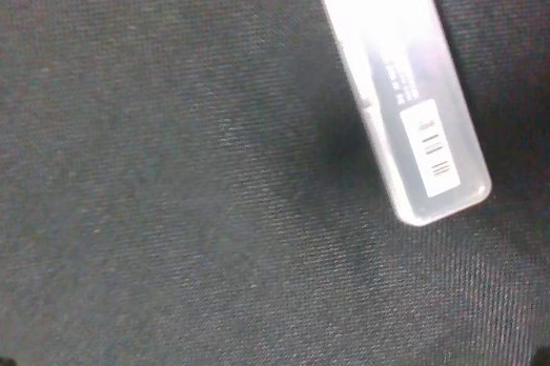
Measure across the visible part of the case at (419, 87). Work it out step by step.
Actual span ≈ 3.7 cm
Endpoints: (359, 108), (457, 75)
Span in the image = √((457 - 359)² + (108 - 75)²) = 103 px
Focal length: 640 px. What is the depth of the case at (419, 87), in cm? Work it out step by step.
Depth = focal length · actual span / span in the image = 640 · 3.7 / 103 = 23.0 cm
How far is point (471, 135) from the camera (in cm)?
24.0
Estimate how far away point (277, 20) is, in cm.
23.4
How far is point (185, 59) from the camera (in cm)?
23.4
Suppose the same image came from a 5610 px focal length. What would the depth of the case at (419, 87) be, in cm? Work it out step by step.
Depth = focal length · actual span / span in the image = 5610 · 3.7 / 103 = 201.5 cm
